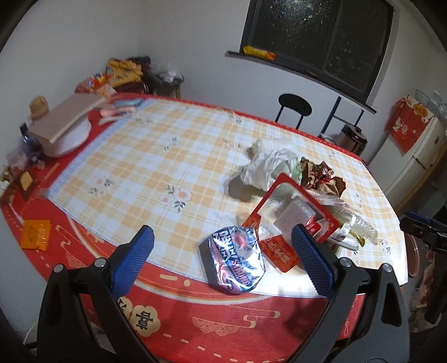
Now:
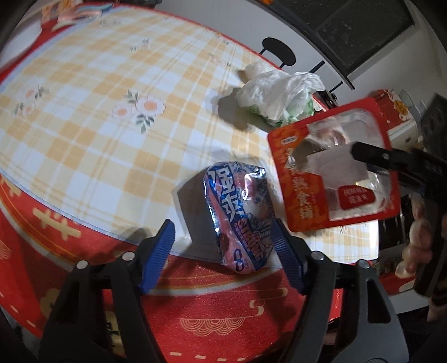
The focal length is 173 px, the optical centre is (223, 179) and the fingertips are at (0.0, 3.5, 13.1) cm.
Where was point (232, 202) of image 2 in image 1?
[229, 250]
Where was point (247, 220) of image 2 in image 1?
[239, 260]
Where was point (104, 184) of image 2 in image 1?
[157, 240]
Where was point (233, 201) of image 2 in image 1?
[230, 249]
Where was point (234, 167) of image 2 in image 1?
[232, 230]
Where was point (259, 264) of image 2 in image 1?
[246, 288]
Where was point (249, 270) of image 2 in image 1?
[237, 290]
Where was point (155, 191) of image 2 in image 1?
[185, 245]
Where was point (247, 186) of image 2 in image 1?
[241, 240]
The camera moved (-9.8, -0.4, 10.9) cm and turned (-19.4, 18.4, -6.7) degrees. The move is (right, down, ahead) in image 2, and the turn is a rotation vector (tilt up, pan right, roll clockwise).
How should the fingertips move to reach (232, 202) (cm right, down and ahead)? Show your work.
Same point in image 1: (229, 250)
Lens distortion: small
Without the rotation = (229, 250) rotated by (19.4, -18.4, 6.7) degrees = (168, 186)
Shift in x = 168 − 232 = -64 px
Pixels from centre = 168 − 223 = -55 px
Depth = (focal length × move right − pixels from centre × move ahead) / shift = (173 × (-9.8) − (-55) × 10.9) / (-64) = (-1695.4 − (-599.5)) / (-64) = -1095.9 / (-64) = 17.1 cm
Right of the camera = (x − centre x) × depth / focal length = (232 − 223) × 17.1 / 173 = 0.9 cm
Down from the camera = (y − centre y) × depth / focal length = (202 − 179) × 17.1 / 173 = 2.3 cm
From the fingertips = (right, down, depth) − fingertips = (0.9, 2.3, 17.1) − (0.0, 3.5, 13.1) = (0.9, -1.2, 4.0) cm
Between the fingers? no
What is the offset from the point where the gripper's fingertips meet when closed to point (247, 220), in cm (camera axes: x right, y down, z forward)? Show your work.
Same point in image 1: (239, 260)
Lens distortion: small
Without the rotation = (239, 260) rotated by (19.4, -18.4, 6.7) degrees = (178, 195)
Shift in x = 178 − 247 = -69 px
Pixels from centre = 178 − 223 = -45 px
Depth = (focal length × move right − pixels from centre × move ahead) / shift = (173 × (-9.8) − (-45) × 10.9) / (-69) = (-1695.4 − (-490.5)) / (-69) = -1204.9 / (-69) = 17.5 cm
Right of the camera ≈ 2.4 cm
Down from the camera ≈ 4.3 cm
From the fingertips = (right, down, depth) − fingertips = (2.4, 4.3, 17.5) − (0.0, 3.5, 13.1) = (2.4, 0.8, 4.4) cm
Between the fingers? no
